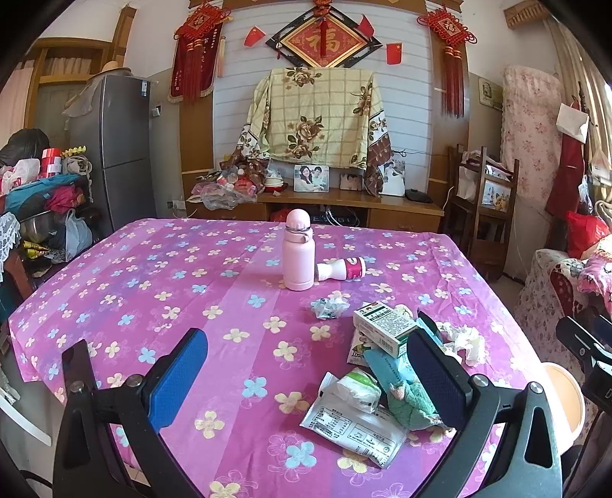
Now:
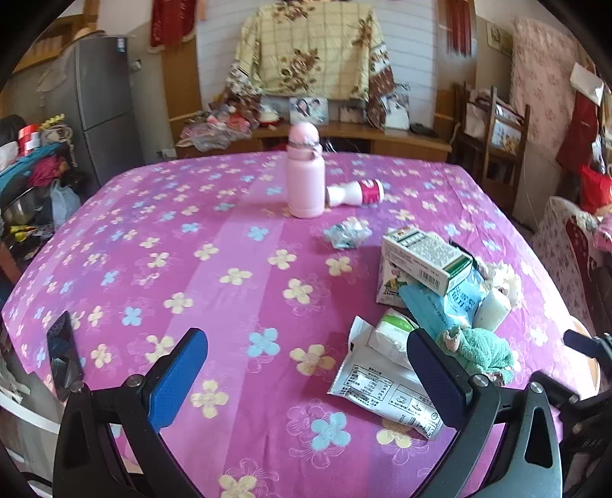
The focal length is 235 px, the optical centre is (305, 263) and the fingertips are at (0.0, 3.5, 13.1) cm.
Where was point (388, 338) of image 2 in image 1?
[346, 387]
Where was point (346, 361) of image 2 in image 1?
[315, 403]
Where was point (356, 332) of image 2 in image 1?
[326, 384]
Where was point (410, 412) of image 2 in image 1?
[364, 445]
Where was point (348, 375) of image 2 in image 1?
[316, 413]
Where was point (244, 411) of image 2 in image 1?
[236, 435]
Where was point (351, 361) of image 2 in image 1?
[319, 404]
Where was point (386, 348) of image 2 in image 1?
[345, 395]
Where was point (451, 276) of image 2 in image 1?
[401, 343]
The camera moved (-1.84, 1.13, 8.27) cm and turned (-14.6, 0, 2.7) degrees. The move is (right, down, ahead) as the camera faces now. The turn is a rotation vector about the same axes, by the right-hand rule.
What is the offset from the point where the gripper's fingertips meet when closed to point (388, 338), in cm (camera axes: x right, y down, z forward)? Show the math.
Match in image 1: (346, 387)
Lens distortion: large, but it mostly cancels out here
With the camera's turn undone = (346, 387) rotated by (14.6, 0, -2.7) degrees = (346, 316)
Shift in x = 346 − 388 = -42 px
Pixels from centre = 346 − 305 = 41 px
Depth = (focal length × move right − pixels from centre × move ahead) ÷ shift = (235 × (-1.84) − 41 × 8.27) ÷ (-42) = (-432.4 − 339.07) ÷ (-42) = -771.47 ÷ (-42) = 18.4 cm
Right of the camera ≈ 7.1 cm
Down from the camera ≈ 6.4 cm
Offset = (right, down, depth) − fingertips = (7.1, 6.4, 18.4) − (0.0, 3.5, 13.1) = (7.1, 2.9, 5.3) cm
Would closing now pinch that exact spot? no
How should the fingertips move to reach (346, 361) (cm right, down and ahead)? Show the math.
Match in image 1: (315, 403)
Lens distortion: too large to triangulate
Depth ≈ 19.7 cm
Right of the camera ≈ 3.7 cm
Down from the camera ≈ 8.9 cm
Offset = (right, down, depth) − fingertips = (3.7, 8.9, 19.7) − (0.0, 3.5, 13.1) = (3.7, 5.4, 6.6) cm
Would closing now pinch that exact spot? no
